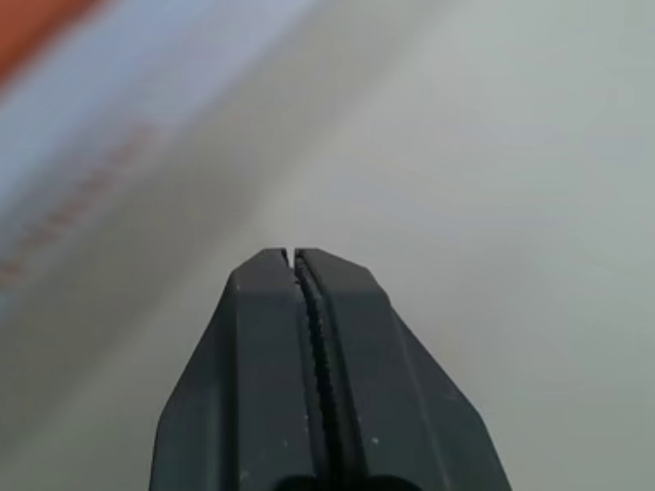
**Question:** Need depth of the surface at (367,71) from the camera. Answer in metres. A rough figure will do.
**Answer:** ~0.14 m

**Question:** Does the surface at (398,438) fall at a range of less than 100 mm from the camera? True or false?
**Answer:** true

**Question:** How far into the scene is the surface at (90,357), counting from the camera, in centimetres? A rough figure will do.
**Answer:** ~10 cm

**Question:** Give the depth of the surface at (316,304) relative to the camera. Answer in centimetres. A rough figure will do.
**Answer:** ~8 cm

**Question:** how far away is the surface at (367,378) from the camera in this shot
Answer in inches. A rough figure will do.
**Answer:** ~3 in

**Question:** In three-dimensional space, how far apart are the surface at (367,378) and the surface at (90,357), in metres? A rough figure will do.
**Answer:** ~0.05 m

